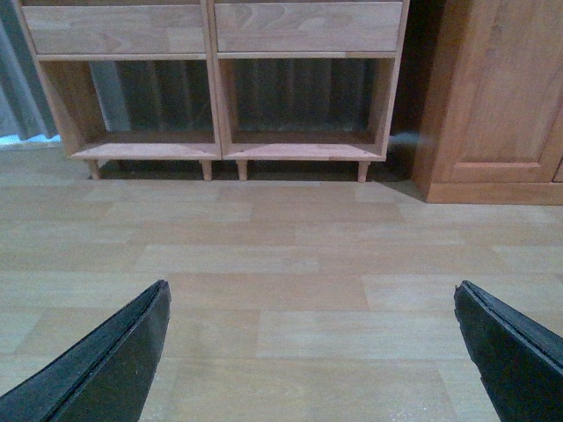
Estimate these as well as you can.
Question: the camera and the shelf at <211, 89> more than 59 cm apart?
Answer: yes

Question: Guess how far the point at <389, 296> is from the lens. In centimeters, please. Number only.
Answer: 82.5

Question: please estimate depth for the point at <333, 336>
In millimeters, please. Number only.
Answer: 731

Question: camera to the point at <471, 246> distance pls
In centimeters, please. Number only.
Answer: 98.5

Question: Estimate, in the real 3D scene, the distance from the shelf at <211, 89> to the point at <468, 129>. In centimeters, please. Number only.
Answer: 83.7

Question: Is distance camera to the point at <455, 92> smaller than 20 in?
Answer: no

